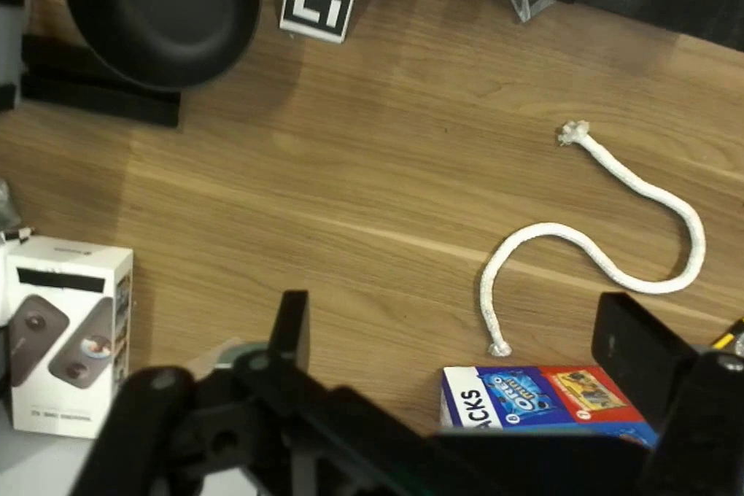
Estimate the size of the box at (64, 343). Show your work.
Physical size ≈ 23.4 cm
Endpoints: (59, 434), (70, 241)
Size in pixels = √((70 − 59)² + (434 − 241)²) = 193 px
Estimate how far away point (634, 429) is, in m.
0.580
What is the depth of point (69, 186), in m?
0.589
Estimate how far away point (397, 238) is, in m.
0.621
